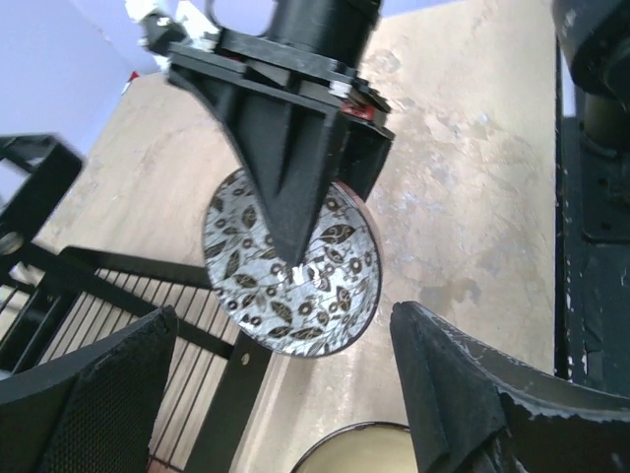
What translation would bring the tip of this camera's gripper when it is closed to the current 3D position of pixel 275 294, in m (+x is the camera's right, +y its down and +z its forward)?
(-0.017, 0.011, 0.125)

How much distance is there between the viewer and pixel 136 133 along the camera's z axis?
2.266ft

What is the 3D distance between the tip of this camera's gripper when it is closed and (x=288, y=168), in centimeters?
8.5

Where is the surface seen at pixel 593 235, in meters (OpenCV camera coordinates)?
(0.203, -0.001, 0.307)

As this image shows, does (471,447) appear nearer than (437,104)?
Yes

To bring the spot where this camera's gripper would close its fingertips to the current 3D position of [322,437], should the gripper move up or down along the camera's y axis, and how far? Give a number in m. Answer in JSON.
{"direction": "down", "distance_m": 0.125}

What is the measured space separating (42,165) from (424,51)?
44.4 cm

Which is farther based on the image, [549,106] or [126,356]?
[549,106]

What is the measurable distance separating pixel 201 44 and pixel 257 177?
3.03 inches

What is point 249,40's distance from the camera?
215mm

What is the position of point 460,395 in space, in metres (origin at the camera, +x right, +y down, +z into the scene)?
(0.033, 0.036, 0.096)

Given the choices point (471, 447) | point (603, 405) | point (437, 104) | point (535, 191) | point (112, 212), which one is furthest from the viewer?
point (112, 212)

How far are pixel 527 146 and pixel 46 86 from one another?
28.41 inches

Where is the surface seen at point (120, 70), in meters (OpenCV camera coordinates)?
(-0.375, -0.319, 0.810)

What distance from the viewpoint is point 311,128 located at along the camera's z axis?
201 mm

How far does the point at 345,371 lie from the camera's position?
1.107ft

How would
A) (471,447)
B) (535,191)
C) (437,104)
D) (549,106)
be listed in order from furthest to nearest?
(437,104) > (549,106) > (535,191) > (471,447)

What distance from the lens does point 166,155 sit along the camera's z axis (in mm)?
618

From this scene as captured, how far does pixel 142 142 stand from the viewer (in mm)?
667

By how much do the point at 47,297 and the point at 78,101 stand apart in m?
0.433

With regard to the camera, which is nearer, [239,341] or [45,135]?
[45,135]

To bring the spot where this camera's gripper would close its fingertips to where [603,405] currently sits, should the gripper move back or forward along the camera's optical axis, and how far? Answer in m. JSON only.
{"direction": "back", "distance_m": 0.087}

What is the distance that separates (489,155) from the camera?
1.280ft

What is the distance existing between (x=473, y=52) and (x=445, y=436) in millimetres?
465

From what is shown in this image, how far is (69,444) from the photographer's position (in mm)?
81

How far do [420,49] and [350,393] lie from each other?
403 millimetres

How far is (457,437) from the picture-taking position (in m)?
0.098
